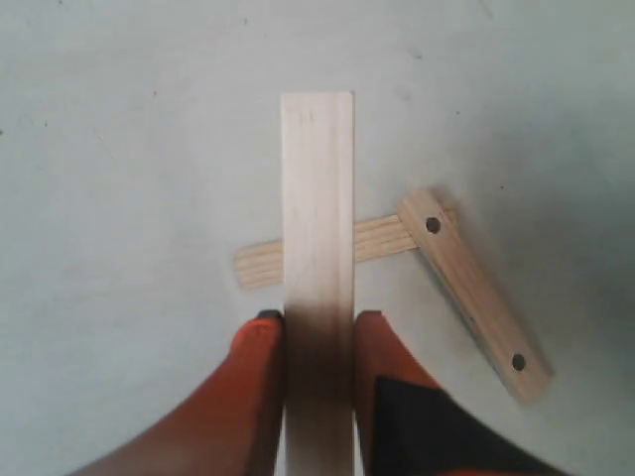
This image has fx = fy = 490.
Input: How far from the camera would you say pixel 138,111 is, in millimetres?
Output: Measured from the camera, pixel 138,111 is 223 millimetres away.
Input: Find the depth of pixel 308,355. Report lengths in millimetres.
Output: The estimated depth of pixel 308,355 from the camera is 93 millimetres.
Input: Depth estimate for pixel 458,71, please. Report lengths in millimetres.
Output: Pixel 458,71 is at a depth of 266 millimetres.
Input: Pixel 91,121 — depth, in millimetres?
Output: Along the camera's viewing axis, pixel 91,121 is 218 millimetres out.
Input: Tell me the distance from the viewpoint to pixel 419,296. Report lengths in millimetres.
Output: Pixel 419,296 lies at roughly 230 millimetres from the camera.
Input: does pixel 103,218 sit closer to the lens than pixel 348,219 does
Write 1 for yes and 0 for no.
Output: 0
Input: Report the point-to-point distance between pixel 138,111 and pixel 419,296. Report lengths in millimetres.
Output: Pixel 138,111 and pixel 419,296 sit about 155 millimetres from each other.
